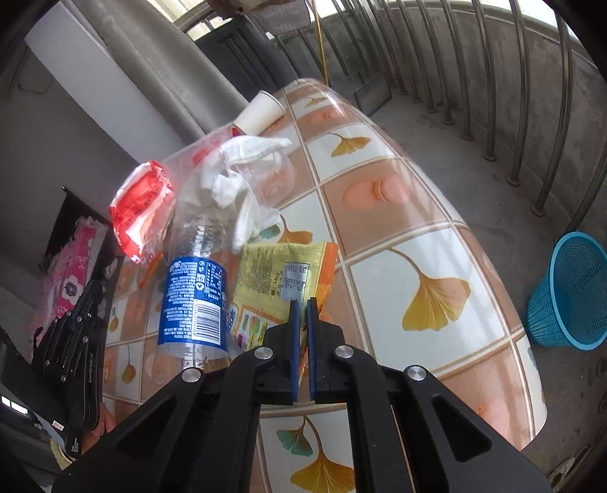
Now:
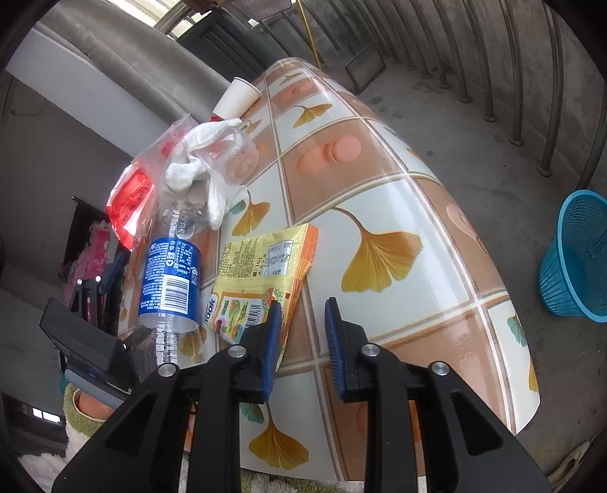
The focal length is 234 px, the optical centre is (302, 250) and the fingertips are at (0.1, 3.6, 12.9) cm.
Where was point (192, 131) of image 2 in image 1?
[230, 142]
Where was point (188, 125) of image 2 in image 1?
[225, 134]
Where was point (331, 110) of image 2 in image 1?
[371, 145]
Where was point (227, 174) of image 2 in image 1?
[257, 193]
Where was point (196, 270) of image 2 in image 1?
[225, 295]
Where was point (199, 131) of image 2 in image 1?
[241, 144]
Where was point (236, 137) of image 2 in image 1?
[276, 157]
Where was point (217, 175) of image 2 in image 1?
[251, 194]
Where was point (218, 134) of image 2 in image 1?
[265, 151]
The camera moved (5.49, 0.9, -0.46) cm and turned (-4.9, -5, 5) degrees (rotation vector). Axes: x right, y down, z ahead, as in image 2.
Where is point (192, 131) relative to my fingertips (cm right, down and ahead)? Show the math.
Same point in image 1: (230, 142)
Lens distortion: too large to triangulate
Depth by eye ≈ 20.4 cm
Right of the camera ≈ -11.6 cm
Down from the camera ≈ -12.6 cm
Offset = (right, down, depth) - fingertips = (-11.6, -12.6, 20.4) - (0.1, 3.6, 12.9) = (-11.7, -16.2, 7.5) cm
Would the fingertips close on that exact spot? no
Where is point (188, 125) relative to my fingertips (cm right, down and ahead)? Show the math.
Same point in image 1: (225, 134)
Lens distortion: too large to triangulate
Depth by eye ≈ 20.8 cm
Right of the camera ≈ -12.5 cm
Down from the camera ≈ -13.8 cm
Offset = (right, down, depth) - fingertips = (-12.5, -13.8, 20.8) - (0.1, 3.6, 12.9) = (-12.6, -17.4, 7.9) cm
Would the fingertips close on that exact spot? no
